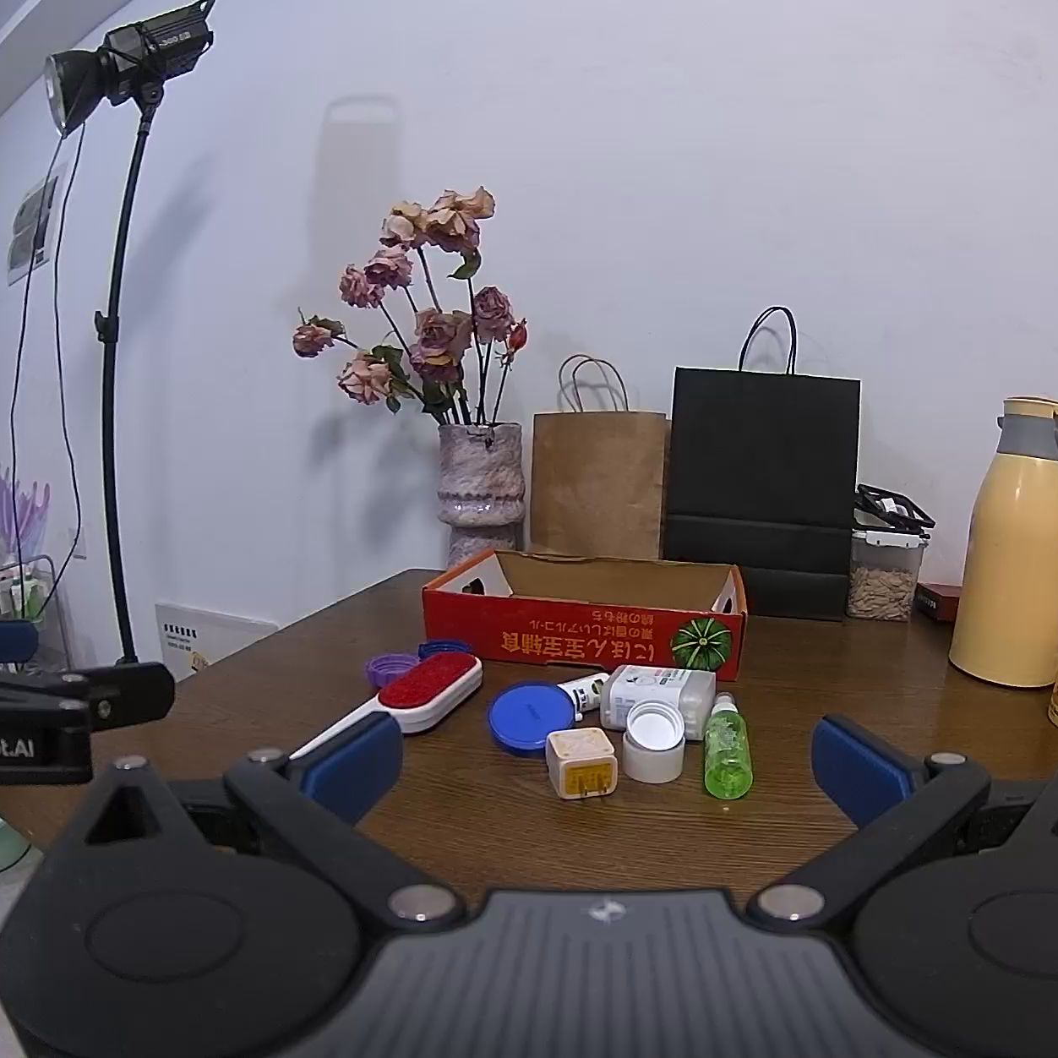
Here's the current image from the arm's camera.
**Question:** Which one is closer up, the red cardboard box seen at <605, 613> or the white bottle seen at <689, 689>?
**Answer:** white bottle

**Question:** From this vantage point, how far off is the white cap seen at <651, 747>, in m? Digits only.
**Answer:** 0.417

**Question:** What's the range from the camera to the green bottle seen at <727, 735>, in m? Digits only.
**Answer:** 0.428

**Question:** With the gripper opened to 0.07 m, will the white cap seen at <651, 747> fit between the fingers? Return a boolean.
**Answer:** true

